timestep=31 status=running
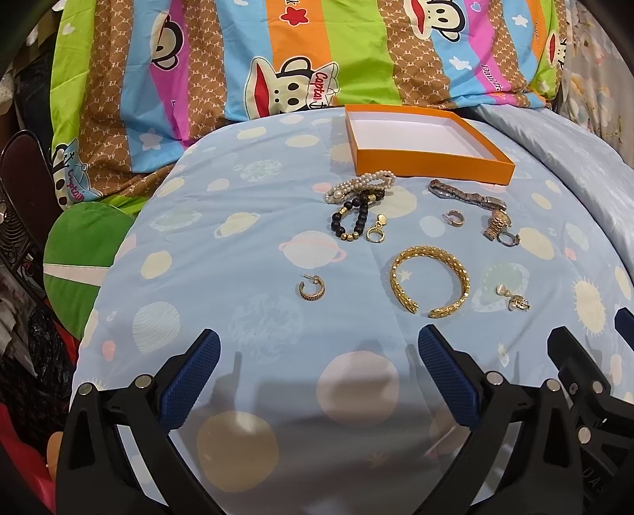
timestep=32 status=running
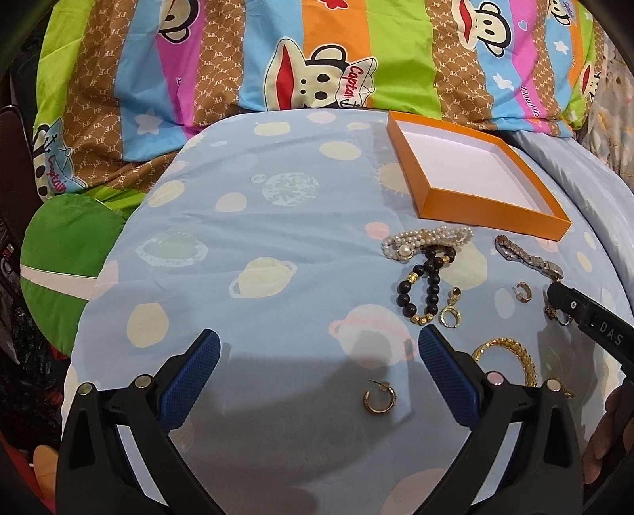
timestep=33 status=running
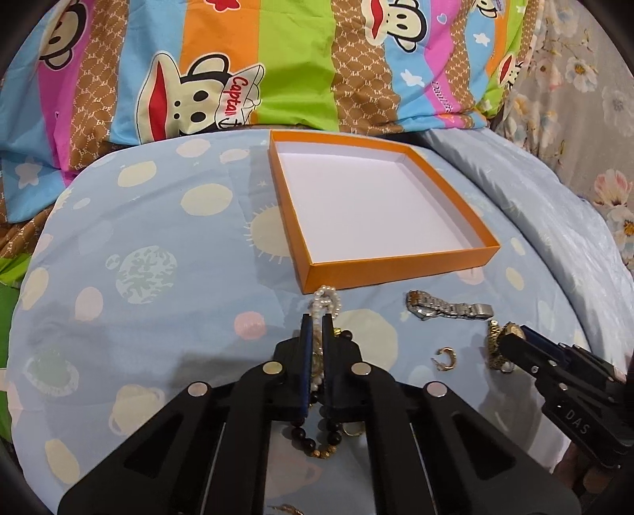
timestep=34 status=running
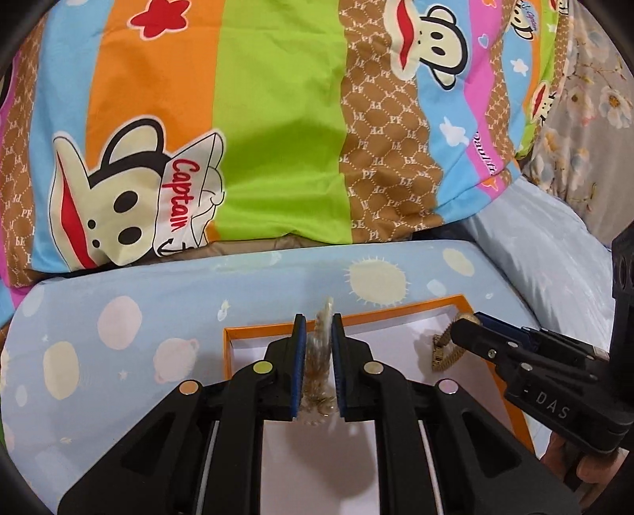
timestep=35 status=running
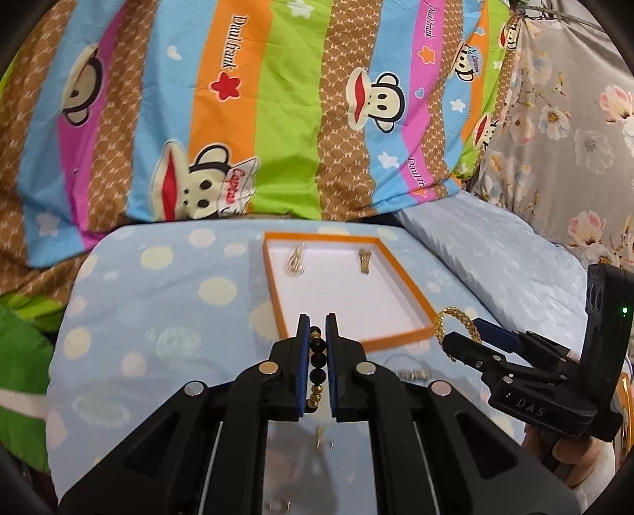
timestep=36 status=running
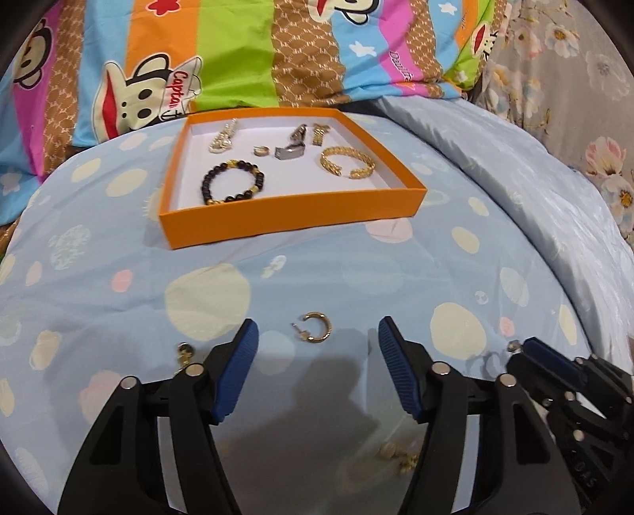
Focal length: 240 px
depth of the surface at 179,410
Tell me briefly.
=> Around 2.0 in.
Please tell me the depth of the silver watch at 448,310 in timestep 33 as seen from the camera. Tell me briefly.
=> That's 6.7 in.
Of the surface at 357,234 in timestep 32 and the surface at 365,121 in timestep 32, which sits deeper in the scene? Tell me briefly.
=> The surface at 365,121 in timestep 32, I'd say.
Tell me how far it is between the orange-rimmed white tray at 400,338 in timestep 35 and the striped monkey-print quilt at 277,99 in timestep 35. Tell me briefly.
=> I'd say 19.8 in.
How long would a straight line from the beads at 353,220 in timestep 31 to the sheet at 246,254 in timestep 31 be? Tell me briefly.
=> It's about 3.8 in.
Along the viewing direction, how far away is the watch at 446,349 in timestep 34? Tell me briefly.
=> Maybe 6.9 in.
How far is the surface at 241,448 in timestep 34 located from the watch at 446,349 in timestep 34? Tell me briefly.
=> The distance is about 7.5 in.
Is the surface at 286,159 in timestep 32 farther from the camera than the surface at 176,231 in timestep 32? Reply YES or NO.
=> YES
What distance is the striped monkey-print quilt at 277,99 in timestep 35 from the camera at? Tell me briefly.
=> Close to 17.2 in.
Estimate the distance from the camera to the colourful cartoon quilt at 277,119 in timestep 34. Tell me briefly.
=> Maybe 8.3 in.
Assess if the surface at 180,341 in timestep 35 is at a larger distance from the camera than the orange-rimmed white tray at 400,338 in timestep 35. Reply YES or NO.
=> NO
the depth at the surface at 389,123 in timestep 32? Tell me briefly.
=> Roughly 11.5 in from the viewpoint.
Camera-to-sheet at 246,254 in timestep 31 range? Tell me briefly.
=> Looks like 7.7 in.
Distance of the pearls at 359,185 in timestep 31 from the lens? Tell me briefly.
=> Roughly 8.6 in.
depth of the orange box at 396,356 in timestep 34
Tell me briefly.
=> 7.0 in from the camera.
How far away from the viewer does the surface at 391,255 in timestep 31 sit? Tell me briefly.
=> Its depth is about 7.1 in.
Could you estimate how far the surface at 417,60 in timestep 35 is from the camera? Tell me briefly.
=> It's 20.4 in away.
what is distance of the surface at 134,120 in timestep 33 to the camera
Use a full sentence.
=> The camera is 10.0 in from the surface at 134,120 in timestep 33.
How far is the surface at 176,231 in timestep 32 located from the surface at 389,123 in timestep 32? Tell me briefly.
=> About 11.7 in.
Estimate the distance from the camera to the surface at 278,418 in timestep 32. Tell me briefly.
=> About 4.1 in from the camera.
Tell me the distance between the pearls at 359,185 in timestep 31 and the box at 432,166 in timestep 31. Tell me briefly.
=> 3.8 in
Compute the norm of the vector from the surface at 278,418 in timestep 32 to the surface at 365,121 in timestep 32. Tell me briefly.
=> Approximately 15.0 in.
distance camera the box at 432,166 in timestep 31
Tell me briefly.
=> It's about 9.2 in away.
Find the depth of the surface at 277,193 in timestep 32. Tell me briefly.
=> Somewhere near 8.3 in.
